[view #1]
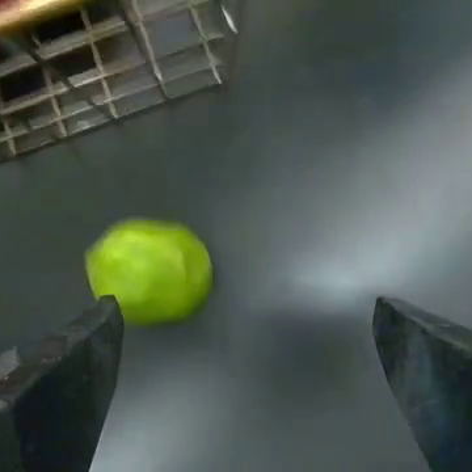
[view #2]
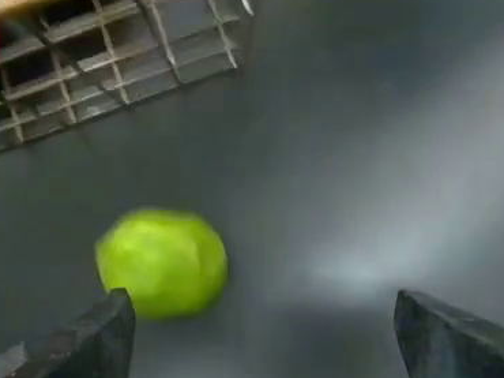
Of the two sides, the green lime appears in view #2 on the left.
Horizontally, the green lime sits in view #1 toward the left.
